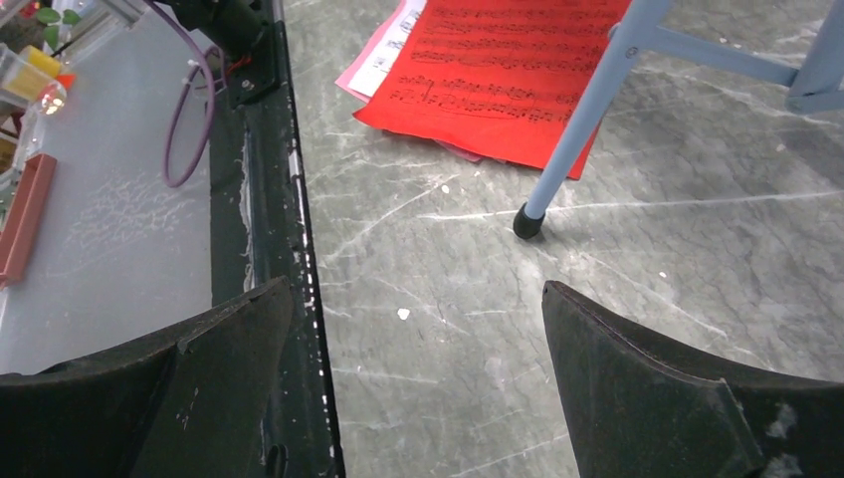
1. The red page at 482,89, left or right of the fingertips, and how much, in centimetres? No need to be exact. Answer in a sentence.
The off-center distance of the red page at 482,89 from the gripper centerline is 5 cm right.
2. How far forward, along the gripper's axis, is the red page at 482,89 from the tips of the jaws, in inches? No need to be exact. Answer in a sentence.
Only counting the approach direction, the red page at 482,89 is forward of the fingertip plane by 10 in.
